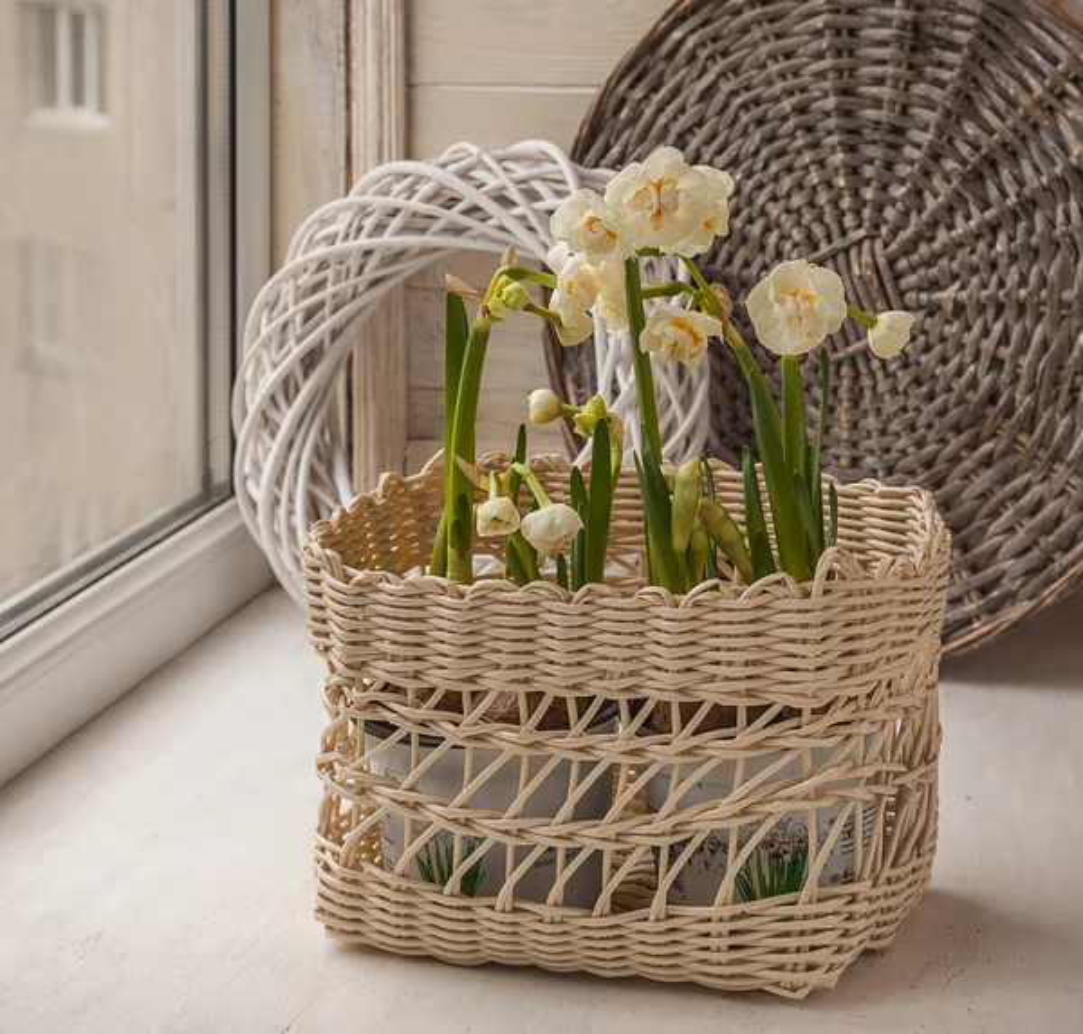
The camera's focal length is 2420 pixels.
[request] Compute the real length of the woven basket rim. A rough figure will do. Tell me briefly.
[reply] Roughly 257 millimetres at its longest.
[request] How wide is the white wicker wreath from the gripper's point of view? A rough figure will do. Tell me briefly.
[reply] 268 millimetres
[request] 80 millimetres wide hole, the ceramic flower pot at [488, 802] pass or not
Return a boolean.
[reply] False
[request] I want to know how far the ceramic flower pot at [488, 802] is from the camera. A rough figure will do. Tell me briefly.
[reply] Its depth is about 989 millimetres.
